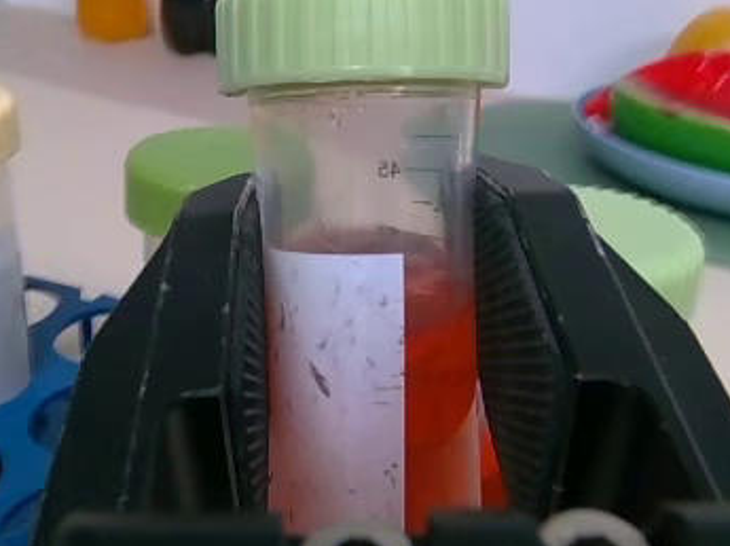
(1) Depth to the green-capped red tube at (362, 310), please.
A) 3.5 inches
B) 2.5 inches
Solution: A
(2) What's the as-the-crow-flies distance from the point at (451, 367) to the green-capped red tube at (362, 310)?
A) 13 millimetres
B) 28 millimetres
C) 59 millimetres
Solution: A
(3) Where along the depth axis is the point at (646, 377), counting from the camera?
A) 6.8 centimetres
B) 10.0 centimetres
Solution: A
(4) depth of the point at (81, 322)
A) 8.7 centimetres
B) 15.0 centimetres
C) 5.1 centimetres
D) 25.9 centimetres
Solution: D
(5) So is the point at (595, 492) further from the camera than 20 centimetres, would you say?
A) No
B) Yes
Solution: A
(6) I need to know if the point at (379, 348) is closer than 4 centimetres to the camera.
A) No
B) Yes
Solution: A
